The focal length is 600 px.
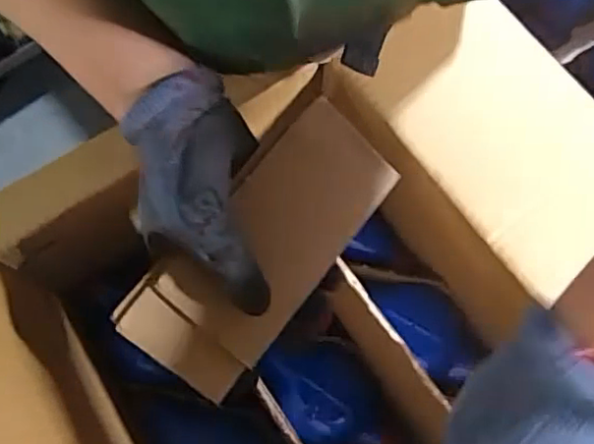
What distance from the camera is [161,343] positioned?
32.5 cm

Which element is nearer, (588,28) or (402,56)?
(402,56)

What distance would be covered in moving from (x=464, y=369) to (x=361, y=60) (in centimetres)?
26.2

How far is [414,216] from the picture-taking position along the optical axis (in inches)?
18.73

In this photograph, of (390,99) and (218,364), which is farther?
(390,99)

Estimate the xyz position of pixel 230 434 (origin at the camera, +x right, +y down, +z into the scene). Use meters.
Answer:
(-0.053, 0.170, 0.483)

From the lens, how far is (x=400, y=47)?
0.433 metres

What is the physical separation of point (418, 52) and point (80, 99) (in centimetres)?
109.9

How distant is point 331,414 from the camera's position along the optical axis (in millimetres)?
487

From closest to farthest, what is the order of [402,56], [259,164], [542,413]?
[542,413] < [259,164] < [402,56]

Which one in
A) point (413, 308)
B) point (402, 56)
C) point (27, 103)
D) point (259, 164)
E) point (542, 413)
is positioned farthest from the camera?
point (27, 103)

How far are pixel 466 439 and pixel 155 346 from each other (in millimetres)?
164

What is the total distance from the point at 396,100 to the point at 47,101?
1139 millimetres

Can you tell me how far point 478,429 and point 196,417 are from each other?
10.83 inches

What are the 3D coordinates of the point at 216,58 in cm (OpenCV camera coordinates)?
(-4.5, -9.3, 34.2)

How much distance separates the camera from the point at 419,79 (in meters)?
0.441

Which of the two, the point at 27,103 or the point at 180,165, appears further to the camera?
the point at 27,103

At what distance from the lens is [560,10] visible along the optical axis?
78.6 centimetres

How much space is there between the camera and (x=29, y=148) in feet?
4.436

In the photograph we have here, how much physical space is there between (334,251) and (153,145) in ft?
0.392

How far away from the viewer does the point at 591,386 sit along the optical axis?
0.238 meters

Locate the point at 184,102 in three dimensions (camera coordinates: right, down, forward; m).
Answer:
(-0.059, -0.063, 0.318)

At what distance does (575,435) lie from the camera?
0.239 meters
